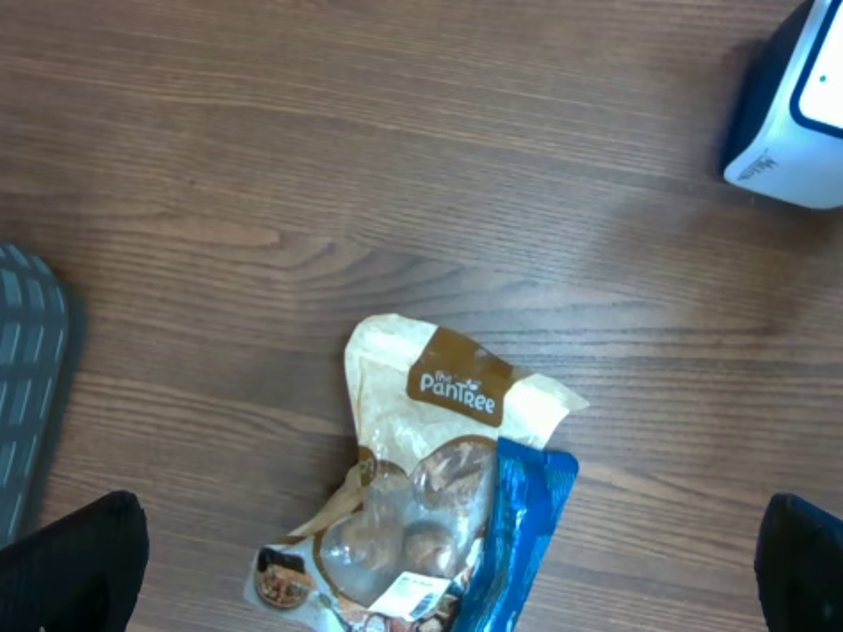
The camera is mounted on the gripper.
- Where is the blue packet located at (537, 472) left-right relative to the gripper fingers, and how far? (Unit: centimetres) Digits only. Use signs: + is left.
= -6.1
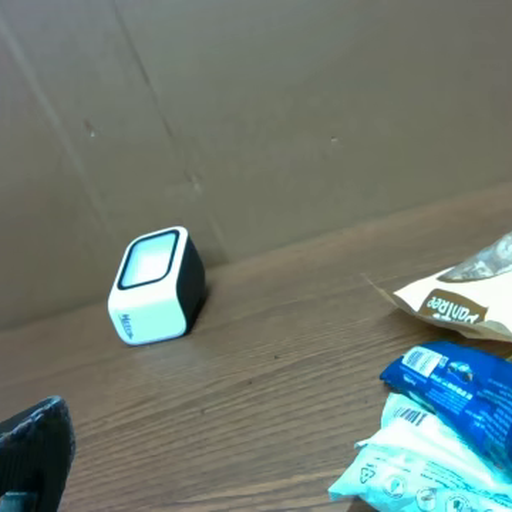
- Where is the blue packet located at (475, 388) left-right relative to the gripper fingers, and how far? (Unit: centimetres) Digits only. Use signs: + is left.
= -10.0
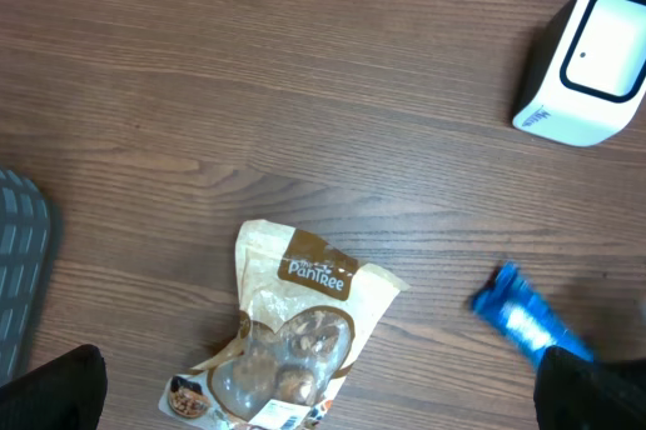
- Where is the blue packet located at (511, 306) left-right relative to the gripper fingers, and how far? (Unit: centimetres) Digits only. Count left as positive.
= -18.8
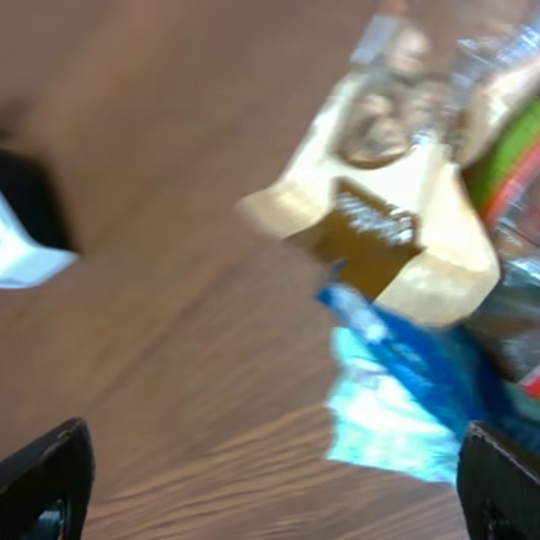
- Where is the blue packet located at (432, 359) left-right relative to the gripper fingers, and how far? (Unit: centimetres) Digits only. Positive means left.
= -8.0
